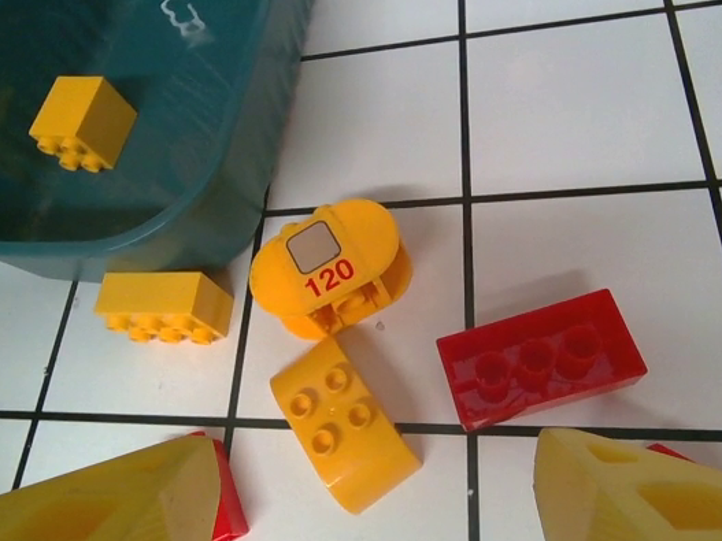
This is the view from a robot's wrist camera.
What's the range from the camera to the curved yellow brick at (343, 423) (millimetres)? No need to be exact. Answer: 198
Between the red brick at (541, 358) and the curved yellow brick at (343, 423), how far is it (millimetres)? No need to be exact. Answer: 74
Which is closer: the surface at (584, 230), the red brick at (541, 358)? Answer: red brick at (541, 358)
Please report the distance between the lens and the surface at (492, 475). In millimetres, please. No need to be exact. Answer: 196
